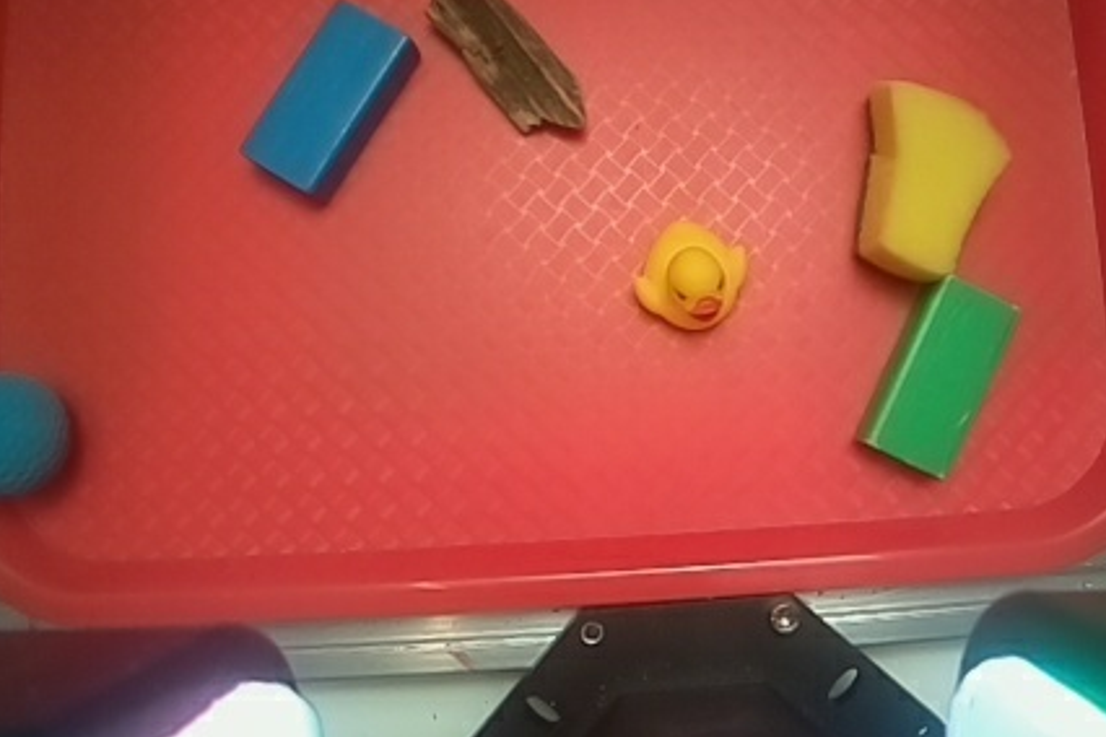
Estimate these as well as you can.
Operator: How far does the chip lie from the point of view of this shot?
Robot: 28.3 cm
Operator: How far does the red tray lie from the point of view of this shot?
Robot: 26.8 cm
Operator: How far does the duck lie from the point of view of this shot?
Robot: 27.2 cm
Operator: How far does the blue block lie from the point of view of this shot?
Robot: 27.8 cm
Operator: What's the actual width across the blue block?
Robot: 3.2 cm
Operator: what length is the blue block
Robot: 6.2 cm
